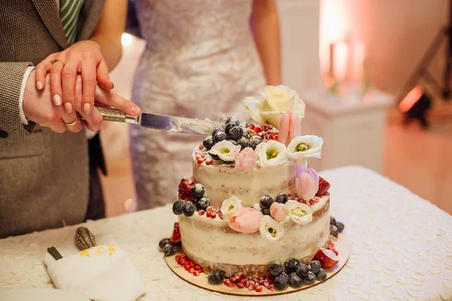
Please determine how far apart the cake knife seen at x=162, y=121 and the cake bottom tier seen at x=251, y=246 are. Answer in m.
Around 0.25 m.
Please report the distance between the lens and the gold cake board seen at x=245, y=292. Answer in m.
Around 1.14 m.
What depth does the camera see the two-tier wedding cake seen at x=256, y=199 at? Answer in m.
Around 1.15 m.
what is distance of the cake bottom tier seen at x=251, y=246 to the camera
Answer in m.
Around 1.15 m.
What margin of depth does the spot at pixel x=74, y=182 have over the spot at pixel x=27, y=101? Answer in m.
Around 0.27 m.
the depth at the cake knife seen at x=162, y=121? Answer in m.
Around 1.22 m.
